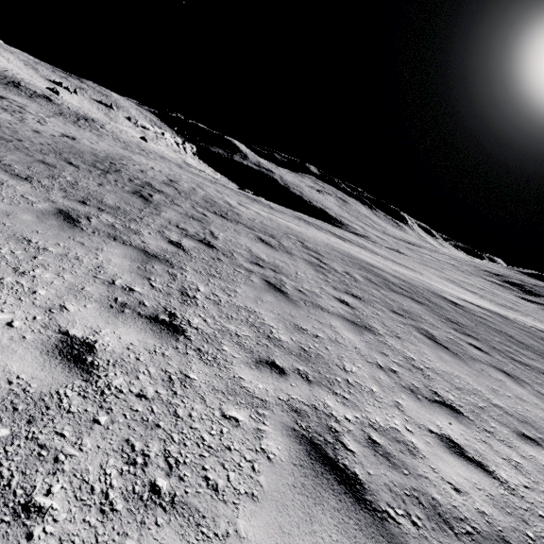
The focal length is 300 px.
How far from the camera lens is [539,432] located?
4742mm

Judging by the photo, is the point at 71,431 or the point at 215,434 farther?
the point at 215,434

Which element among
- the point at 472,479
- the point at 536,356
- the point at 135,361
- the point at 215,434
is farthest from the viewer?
the point at 536,356

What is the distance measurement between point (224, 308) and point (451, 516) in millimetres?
3392

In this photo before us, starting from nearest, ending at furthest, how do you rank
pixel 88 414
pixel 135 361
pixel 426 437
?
pixel 88 414, pixel 135 361, pixel 426 437

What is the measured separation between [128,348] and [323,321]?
11.8ft

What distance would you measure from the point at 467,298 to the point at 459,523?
61.5ft

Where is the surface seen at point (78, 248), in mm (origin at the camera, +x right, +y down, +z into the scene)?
(-2854, -334, 4533)

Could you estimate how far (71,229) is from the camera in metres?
5.08

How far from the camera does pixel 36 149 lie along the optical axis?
31.0ft

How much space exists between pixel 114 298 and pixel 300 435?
103 inches

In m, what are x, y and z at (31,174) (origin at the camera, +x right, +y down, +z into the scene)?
(-5.56, -2.25, 7.14)

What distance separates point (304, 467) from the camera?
2339 mm

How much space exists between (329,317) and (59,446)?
477 centimetres

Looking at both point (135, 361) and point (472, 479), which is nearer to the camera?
point (135, 361)

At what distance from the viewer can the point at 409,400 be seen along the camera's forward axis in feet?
13.4

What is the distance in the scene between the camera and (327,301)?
6855 millimetres

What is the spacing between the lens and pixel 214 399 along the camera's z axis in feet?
8.81

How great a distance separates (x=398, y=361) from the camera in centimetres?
522

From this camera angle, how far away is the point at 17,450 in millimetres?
1697

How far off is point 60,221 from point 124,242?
104 cm

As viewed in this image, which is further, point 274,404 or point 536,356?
point 536,356

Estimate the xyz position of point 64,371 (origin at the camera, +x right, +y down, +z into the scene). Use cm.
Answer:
(-160, 78, 235)
